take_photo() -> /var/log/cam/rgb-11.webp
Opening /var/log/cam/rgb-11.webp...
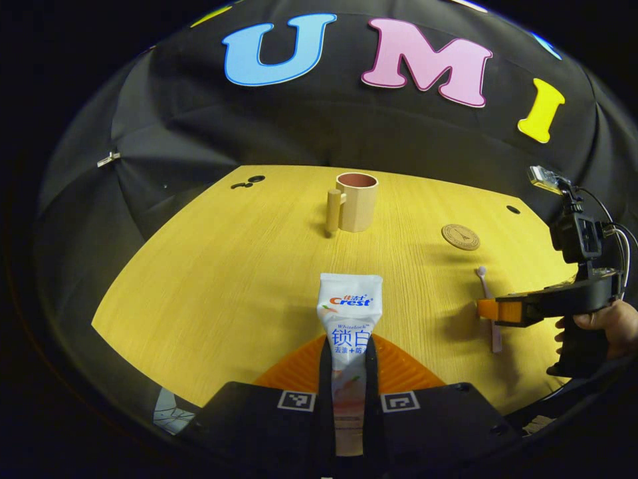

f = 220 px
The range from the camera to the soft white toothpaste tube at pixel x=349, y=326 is five inches.
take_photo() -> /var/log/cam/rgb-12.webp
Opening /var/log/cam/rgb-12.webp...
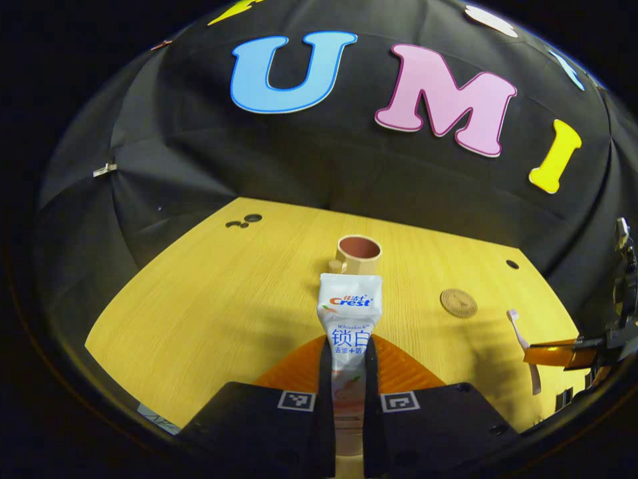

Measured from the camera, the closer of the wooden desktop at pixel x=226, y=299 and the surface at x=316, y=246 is the wooden desktop at pixel x=226, y=299.
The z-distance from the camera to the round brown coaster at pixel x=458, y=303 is fourteen inches.
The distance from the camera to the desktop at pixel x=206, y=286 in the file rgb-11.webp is twelve inches.
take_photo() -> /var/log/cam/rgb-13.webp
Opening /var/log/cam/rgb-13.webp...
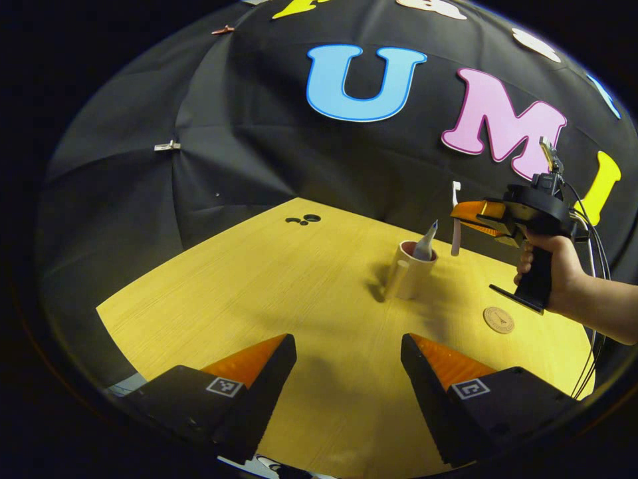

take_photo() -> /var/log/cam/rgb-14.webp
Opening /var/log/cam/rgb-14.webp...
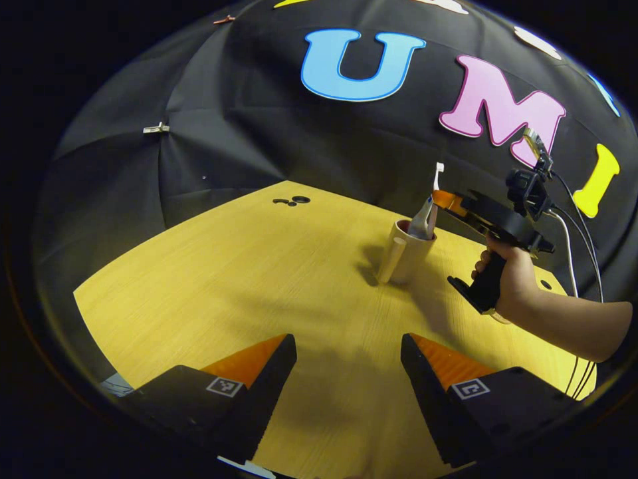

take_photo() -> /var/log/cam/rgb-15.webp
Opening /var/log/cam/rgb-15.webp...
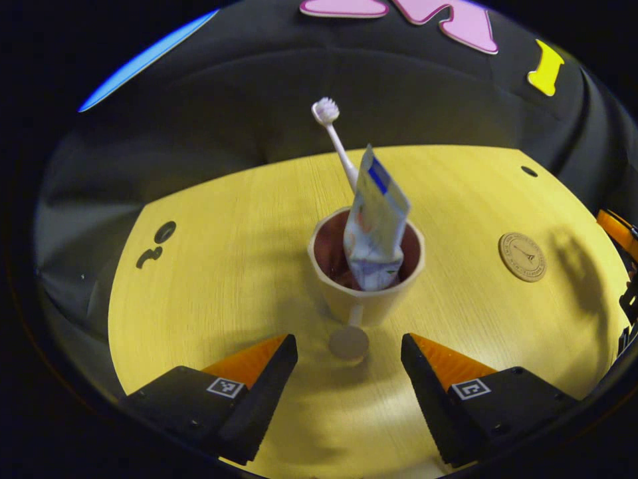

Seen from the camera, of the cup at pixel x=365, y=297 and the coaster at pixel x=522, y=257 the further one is the coaster.
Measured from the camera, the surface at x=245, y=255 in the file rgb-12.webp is eighteen inches away.
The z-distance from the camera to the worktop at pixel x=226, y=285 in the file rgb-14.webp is eleven inches.
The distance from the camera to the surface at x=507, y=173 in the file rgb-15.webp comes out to twelve inches.
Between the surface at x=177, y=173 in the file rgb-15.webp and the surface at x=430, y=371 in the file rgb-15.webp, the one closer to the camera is the surface at x=430, y=371 in the file rgb-15.webp.
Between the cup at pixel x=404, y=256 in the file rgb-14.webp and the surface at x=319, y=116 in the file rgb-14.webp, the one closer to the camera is the cup at pixel x=404, y=256 in the file rgb-14.webp.
